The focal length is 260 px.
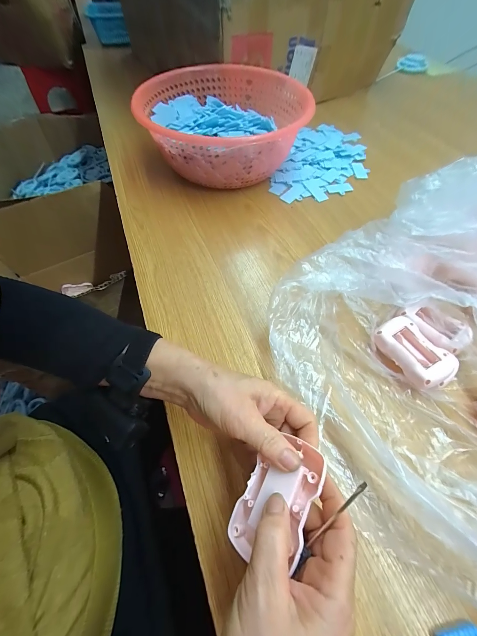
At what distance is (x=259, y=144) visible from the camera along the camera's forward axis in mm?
421

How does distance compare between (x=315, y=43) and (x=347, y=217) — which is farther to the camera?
(x=315, y=43)

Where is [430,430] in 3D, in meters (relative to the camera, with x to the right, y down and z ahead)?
(0.215, 0.127, 0.284)

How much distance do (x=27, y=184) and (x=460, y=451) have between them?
1797mm

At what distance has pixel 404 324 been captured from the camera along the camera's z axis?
31.9cm

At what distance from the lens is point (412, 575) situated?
22.1 centimetres

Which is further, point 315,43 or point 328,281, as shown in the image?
point 315,43

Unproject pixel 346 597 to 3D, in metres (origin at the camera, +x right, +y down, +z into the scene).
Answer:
(0.062, 0.160, 0.144)

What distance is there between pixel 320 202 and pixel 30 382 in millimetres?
716

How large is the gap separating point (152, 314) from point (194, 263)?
0.365 ft

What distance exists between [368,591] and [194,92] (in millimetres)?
849

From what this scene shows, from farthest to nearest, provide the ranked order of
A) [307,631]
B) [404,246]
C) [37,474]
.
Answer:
[404,246], [37,474], [307,631]

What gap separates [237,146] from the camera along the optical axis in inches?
16.26

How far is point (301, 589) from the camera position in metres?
0.152

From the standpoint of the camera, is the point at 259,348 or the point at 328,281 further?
the point at 259,348

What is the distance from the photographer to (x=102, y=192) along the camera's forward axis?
0.696 m

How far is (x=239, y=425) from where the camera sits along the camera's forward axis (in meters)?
0.196

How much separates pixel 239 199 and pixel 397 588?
0.572 metres

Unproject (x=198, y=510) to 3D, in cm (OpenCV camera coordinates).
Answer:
(-3.8, 18.3, 24.3)

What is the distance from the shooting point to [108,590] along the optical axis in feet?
0.854

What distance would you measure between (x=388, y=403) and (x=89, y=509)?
0.354m

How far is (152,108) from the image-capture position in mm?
511

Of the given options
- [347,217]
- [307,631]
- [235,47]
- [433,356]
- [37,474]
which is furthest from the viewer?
[235,47]
